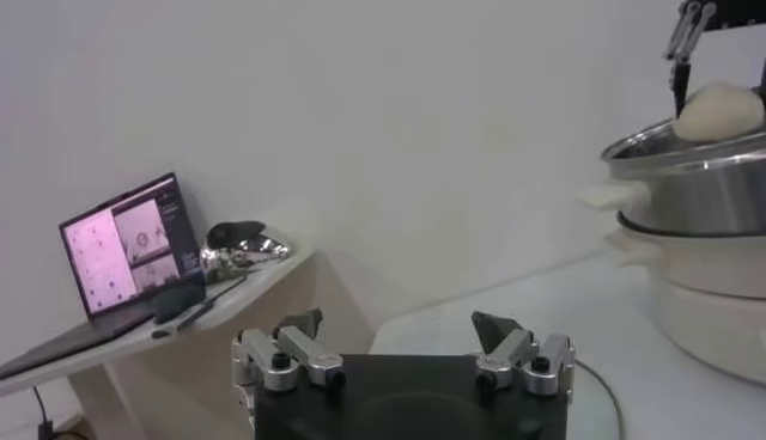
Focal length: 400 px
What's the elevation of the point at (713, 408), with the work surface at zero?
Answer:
0 millimeters
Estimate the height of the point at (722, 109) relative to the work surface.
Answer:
229 millimeters
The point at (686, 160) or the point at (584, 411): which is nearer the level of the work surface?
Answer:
the point at (584, 411)
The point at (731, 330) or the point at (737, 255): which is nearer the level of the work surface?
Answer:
the point at (731, 330)
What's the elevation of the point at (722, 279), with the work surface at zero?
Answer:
113 millimeters
